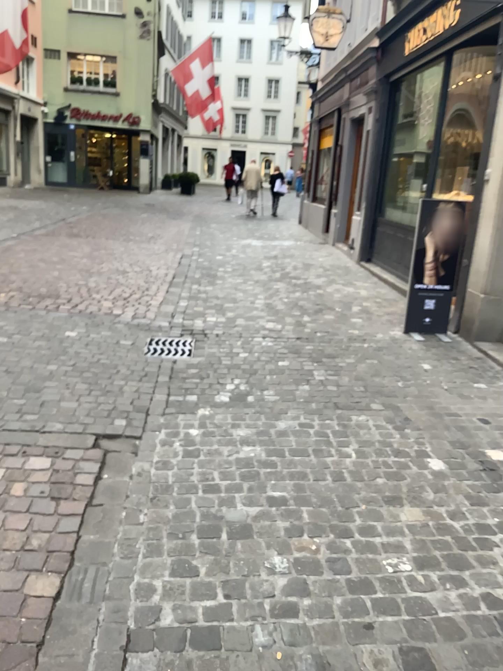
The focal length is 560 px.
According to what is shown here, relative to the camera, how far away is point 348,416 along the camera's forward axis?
3.36 meters

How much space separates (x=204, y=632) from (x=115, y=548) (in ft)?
1.70

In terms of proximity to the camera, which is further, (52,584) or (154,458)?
(154,458)

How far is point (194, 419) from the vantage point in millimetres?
3205

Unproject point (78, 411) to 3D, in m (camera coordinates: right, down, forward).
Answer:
(-0.97, 0.47, 3.18)

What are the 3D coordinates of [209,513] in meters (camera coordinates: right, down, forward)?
(-0.17, 0.77, 2.35)

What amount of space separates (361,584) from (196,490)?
84 cm

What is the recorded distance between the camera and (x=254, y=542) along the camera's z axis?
2188 millimetres

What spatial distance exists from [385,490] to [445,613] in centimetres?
74

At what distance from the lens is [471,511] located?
248cm

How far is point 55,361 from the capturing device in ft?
12.7

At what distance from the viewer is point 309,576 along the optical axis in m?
2.03

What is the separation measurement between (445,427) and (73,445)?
2.07m

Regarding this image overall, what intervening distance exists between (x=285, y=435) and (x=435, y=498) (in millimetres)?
848

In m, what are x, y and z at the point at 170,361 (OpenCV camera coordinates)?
(-0.58, 0.24, 4.09)

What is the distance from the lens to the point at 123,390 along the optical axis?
353cm

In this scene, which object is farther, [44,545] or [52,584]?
[44,545]

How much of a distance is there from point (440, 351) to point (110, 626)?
3522 mm

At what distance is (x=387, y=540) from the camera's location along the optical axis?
2.25 metres

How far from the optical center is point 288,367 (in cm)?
410

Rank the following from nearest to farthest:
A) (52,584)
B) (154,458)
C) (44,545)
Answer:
(52,584) < (44,545) < (154,458)

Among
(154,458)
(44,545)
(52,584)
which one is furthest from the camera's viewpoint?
(154,458)
